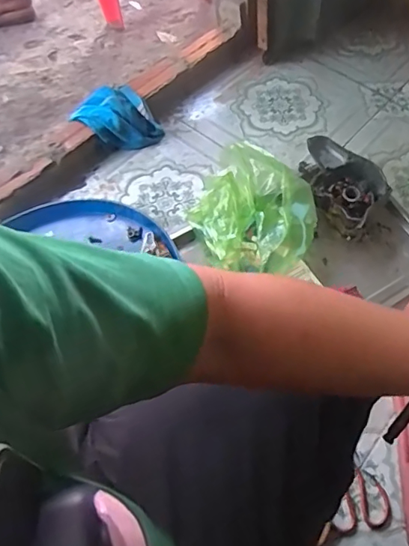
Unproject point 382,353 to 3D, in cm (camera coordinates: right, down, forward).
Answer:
(12.5, 5.6, 32.2)

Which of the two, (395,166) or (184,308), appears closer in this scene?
(184,308)

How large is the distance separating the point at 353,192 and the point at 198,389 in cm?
62.9

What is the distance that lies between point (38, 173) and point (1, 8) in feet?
1.925

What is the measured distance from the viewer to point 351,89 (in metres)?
1.129

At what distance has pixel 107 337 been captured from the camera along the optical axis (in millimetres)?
249

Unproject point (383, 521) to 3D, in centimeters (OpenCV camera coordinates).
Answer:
(27.0, 36.9, 70.8)

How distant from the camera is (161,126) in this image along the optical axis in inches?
43.47

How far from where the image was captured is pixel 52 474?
22.8 cm

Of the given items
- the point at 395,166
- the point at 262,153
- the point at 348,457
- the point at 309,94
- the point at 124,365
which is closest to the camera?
the point at 124,365

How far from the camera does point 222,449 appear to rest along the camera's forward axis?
1.377 ft

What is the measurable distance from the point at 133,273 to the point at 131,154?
0.855m

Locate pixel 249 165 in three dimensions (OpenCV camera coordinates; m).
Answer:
(0.094, -0.216, 0.932)

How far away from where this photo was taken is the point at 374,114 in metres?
1.087

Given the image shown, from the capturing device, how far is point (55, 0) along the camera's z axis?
1412mm

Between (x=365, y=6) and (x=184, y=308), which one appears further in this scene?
(x=365, y=6)

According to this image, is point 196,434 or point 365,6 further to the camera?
point 365,6

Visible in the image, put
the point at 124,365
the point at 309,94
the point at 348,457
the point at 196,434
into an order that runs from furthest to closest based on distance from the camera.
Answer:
the point at 309,94 → the point at 348,457 → the point at 196,434 → the point at 124,365

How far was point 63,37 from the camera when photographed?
1337mm

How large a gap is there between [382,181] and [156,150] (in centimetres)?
50.8

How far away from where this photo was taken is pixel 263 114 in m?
1.123

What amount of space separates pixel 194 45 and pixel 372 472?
3.417 feet

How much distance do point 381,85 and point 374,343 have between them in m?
1.028
